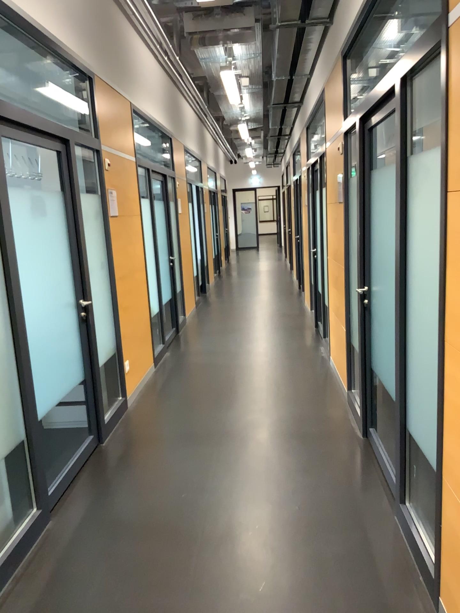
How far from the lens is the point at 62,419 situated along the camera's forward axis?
12.5 feet

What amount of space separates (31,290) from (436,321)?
299cm

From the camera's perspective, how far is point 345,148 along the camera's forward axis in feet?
12.2

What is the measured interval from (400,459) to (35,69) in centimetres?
403

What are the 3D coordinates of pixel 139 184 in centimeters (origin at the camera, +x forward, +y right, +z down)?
(495, -87, -111)

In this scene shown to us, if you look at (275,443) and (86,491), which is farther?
(275,443)

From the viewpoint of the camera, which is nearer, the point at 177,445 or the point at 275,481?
the point at 275,481

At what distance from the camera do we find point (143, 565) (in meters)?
2.32

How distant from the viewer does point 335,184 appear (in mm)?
3914

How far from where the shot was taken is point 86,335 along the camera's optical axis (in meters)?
3.53

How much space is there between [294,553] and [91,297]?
2.17m

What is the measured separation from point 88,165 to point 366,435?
2759 millimetres

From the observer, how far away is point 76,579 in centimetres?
226

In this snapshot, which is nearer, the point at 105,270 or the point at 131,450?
the point at 131,450

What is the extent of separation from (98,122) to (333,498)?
3.16 metres

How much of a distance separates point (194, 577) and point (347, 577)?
25.9 inches

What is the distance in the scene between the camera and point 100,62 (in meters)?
4.06

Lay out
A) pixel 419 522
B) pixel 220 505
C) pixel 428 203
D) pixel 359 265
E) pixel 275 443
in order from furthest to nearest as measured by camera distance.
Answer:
pixel 359 265, pixel 275 443, pixel 220 505, pixel 419 522, pixel 428 203

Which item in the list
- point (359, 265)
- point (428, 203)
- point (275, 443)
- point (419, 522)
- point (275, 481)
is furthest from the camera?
point (359, 265)

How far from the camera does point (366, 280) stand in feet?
12.7

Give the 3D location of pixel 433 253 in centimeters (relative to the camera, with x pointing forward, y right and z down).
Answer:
(198, 79, -18)

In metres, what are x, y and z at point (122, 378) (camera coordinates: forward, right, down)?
(4.27, -0.89, 0.66)

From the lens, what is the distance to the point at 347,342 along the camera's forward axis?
4.09 meters
